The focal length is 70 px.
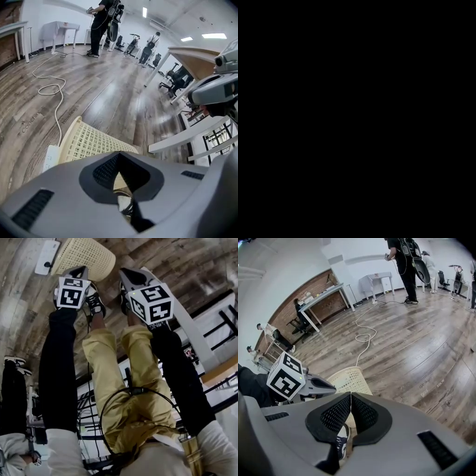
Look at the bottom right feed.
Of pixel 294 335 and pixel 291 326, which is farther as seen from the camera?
pixel 294 335

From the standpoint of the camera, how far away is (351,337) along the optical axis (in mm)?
952

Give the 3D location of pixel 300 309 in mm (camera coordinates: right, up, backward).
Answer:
(-1298, 1107, -1134)

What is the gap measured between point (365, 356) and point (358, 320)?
88.6 centimetres

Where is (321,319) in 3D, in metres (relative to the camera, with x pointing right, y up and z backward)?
(-1.243, 1.349, -2.135)

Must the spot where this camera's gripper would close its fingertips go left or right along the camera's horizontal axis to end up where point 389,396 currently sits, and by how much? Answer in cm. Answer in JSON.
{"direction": "right", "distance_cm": 23.0}

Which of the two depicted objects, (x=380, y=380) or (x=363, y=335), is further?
(x=363, y=335)

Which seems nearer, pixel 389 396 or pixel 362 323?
pixel 389 396

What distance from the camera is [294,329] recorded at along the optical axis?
6.113 feet

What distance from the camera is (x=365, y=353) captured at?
2.300ft

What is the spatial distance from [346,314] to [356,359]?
169.3 centimetres

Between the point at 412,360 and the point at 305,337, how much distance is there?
9.380ft

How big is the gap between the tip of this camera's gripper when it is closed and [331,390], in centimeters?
12.7

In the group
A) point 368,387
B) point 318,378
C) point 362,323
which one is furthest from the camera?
point 362,323

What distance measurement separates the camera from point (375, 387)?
0.478m

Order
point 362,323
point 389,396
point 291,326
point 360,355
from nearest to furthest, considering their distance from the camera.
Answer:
point 389,396 < point 360,355 < point 362,323 < point 291,326

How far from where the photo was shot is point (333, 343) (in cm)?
104.4

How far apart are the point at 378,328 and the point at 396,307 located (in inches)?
32.55

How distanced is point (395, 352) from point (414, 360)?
170 mm

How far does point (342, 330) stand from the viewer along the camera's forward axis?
47.07 inches

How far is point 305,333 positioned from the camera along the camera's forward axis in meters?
2.131

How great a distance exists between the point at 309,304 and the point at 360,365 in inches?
70.19

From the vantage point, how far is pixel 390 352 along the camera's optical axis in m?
0.608

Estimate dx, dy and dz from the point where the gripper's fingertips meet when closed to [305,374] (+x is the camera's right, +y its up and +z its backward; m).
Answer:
(-0.132, -0.002, -0.062)

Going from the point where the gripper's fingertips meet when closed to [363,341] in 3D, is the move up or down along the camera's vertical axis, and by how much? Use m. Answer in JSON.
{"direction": "up", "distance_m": 0.237}

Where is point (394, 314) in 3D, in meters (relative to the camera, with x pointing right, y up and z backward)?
(0.643, 0.712, -0.988)

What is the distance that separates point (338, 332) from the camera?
1.222m
